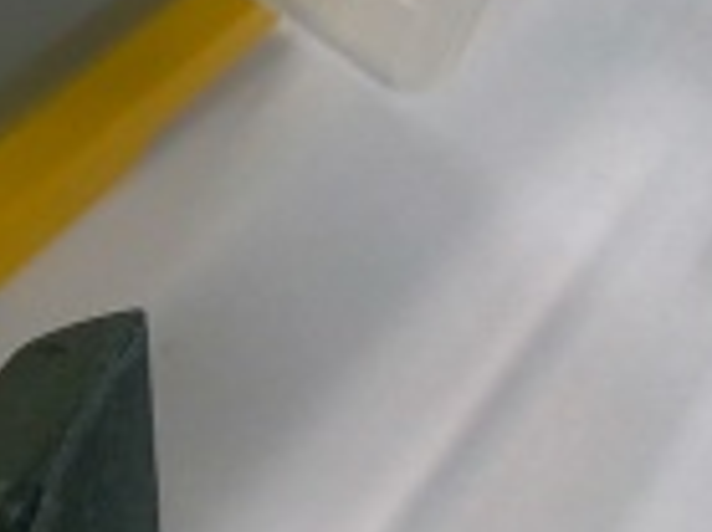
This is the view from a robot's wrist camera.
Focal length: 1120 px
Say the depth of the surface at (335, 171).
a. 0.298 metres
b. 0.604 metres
a
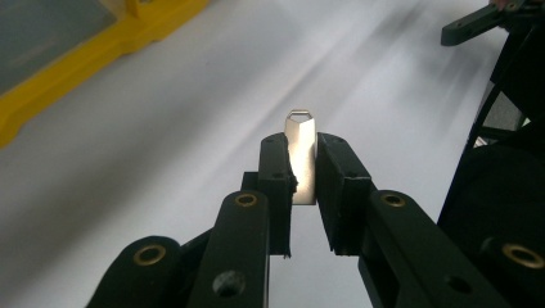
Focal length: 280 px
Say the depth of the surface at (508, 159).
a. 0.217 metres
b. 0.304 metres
b
